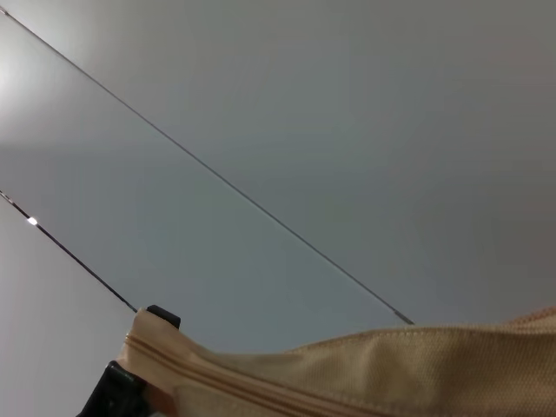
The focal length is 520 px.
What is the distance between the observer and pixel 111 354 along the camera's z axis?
898mm

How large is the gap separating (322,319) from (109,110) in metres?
0.40

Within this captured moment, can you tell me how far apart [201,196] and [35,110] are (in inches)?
13.12

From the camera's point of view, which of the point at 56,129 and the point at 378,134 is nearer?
the point at 378,134

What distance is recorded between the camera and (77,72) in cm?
71.6

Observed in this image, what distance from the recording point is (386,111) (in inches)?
19.09

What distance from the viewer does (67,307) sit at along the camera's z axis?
927 millimetres

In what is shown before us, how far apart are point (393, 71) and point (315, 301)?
0.32 metres

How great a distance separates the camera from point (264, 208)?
2.093 ft

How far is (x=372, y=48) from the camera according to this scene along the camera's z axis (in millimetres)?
462

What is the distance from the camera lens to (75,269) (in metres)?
0.98

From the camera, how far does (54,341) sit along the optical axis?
0.88 m

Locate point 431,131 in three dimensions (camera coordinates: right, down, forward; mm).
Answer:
(131, -70, 469)

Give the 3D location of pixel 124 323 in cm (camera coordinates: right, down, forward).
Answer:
(-28.3, 20.3, 94.2)

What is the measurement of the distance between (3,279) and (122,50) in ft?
1.68

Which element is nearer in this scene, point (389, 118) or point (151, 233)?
point (389, 118)

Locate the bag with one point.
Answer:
[391,373]
